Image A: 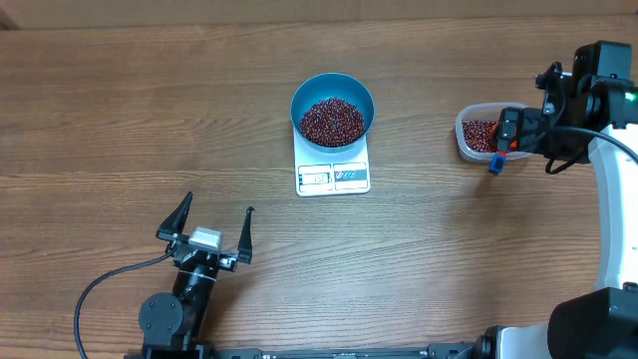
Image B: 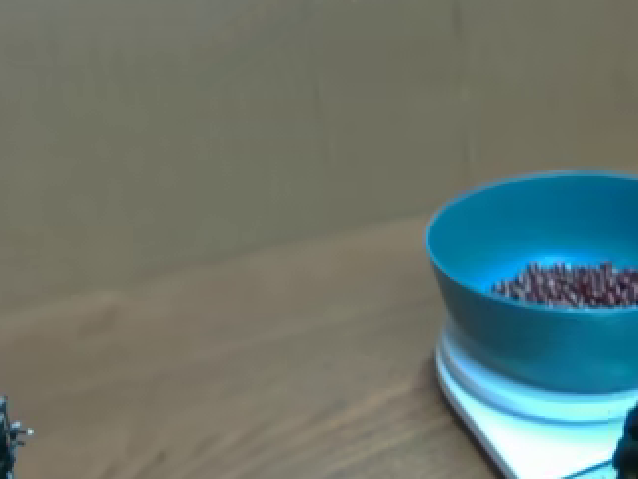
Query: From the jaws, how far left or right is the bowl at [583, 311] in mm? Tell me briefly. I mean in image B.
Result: That's 118 mm right.
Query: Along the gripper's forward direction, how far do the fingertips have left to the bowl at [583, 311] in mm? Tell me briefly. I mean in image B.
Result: 171 mm along the approach axis.
